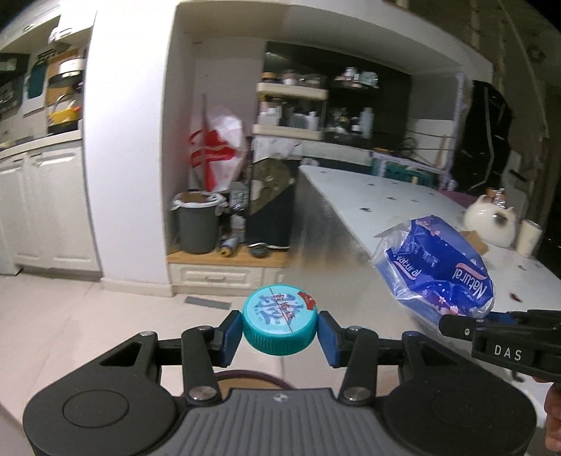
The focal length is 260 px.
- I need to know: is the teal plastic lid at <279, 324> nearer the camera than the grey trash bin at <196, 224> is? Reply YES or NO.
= YES
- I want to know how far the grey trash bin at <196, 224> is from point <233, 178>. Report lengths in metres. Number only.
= 0.302
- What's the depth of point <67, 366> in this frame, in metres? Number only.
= 0.787
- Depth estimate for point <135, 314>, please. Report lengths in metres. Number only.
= 1.160
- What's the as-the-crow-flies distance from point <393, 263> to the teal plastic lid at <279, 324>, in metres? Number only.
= 0.148
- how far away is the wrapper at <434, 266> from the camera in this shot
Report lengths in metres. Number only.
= 0.201
